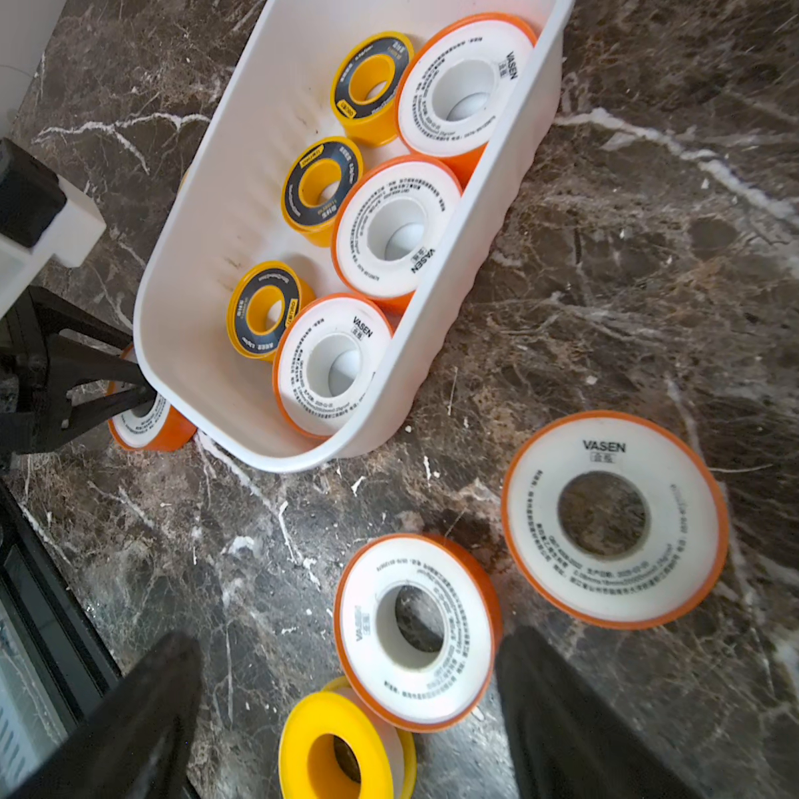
**Question:** How far are the fingers' ends from the black-ringed yellow spool seen at (325, 173) (centimetres)? Use a full sentence.
**Answer:** Right now, the black-ringed yellow spool seen at (325, 173) is 24.4 centimetres from the gripper tips.

**Question:** Measure how far the white storage box seen at (228, 231) is from the gripper's fingertips. Give it in centimetres. Use a full sentence.
**Answer:** The gap between the jaw tips and the white storage box seen at (228, 231) is about 24.0 centimetres.

**Question:** Tell me the along-axis distance from the gripper's tips to the white-faced orange spool seen at (152, 428). Give it in centimetres. Use a full sentence.
**Answer:** The forward offset of the white-faced orange spool seen at (152, 428) from the gripper's fingertips along the gripper's axis is 18.8 centimetres.

**Question:** lateral offset of the orange-rimmed roll seen at (423, 689) from the gripper fingers (centimetres)? Use a full sentence.
**Answer:** For the fingers to line up with the orange-rimmed roll seen at (423, 689), the hand should shift 3.0 centimetres to the right.

**Question:** Is the white-faced orange spool seen at (152, 428) left or right of the robot hand? Use a full sentence.
**Answer:** Relative to the gripper, the white-faced orange spool seen at (152, 428) is on the left.

